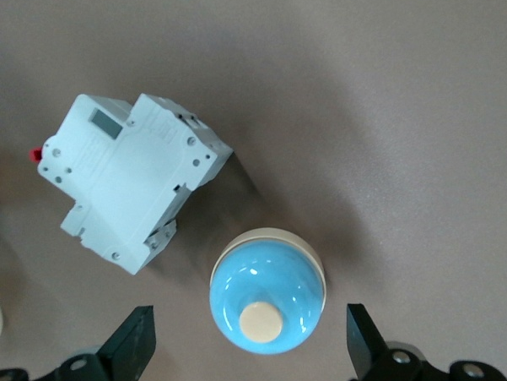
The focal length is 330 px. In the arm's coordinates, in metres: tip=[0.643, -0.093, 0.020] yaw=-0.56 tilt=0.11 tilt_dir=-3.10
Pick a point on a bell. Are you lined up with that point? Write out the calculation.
Bell: pixel (267, 300)
Going straight down, the gripper lands at: (250, 310)
Gap right in the image ≈ 0.010 m
Gap up in the image ≈ 0.012 m
Image right, in the arm's axes = (cos(yaw), sin(yaw)) = (cos(-0.56), sin(-0.56)) = (0.847, -0.531)
Image up, in the arm's axes = (-sin(yaw), cos(yaw)) = (0.531, 0.847)
Move = gap right × image right + gap up × image up = 0.010 × (0.847, -0.531) + 0.012 × (0.531, 0.847) = (0.015, 0.005) m
Target = tip + move = (0.643, -0.093) + (0.015, 0.005) = (0.658, -0.088) m
Length of the move = √(0.015² + 0.005²) = 0.016 m
Lined up (within 0.02 m)? 0.016 < 0.02, so yes
